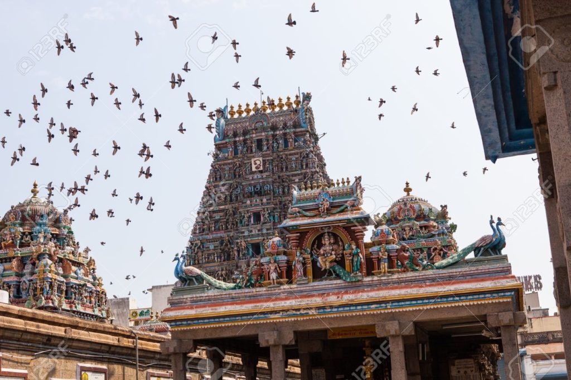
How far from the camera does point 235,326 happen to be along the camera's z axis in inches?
953

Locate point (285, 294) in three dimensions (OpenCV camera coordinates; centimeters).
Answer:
(1, 372, 2408)

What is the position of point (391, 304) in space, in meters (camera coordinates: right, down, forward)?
(3.54, 3.84, 22.69)

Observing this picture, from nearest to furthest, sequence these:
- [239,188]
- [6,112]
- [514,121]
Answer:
[514,121]
[6,112]
[239,188]

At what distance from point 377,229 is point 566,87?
1890 cm

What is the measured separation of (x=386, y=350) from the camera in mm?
27969

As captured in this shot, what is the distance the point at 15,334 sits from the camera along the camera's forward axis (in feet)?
64.2

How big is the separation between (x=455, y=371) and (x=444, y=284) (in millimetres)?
11710

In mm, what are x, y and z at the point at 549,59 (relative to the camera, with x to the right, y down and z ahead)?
(2367, -1172, 6074)

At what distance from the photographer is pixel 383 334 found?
22438 millimetres

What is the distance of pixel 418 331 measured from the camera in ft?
83.0

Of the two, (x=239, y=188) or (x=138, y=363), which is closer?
(x=138, y=363)

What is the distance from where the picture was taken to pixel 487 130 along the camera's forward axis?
1037 cm

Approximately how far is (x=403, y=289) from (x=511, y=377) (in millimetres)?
4429

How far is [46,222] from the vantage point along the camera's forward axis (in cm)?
5212

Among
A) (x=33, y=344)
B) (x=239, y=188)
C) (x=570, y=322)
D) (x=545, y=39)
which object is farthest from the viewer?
(x=239, y=188)

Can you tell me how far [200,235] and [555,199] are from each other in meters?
52.5

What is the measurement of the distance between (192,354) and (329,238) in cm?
970

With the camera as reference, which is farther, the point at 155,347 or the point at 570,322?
the point at 155,347

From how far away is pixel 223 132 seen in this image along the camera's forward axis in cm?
6353

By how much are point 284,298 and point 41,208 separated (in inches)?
1362

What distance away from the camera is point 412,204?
53.8m

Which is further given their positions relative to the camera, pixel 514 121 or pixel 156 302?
pixel 156 302
